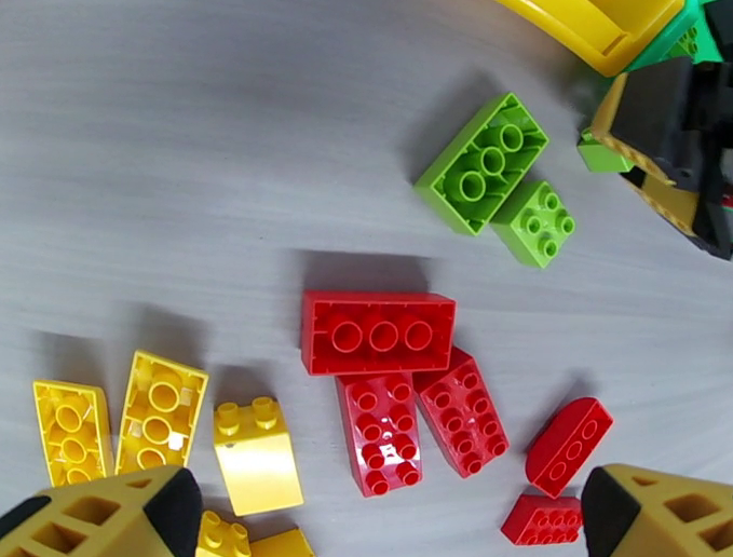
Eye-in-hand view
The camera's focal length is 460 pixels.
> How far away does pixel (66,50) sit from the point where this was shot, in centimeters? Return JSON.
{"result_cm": 14.5}
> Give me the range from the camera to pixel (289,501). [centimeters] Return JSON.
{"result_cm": 17.7}
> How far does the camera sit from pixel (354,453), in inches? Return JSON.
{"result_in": 8.0}
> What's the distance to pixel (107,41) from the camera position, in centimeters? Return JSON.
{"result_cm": 15.2}
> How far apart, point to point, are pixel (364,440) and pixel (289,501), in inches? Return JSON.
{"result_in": 1.8}
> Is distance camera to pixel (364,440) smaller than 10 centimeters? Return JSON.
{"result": false}
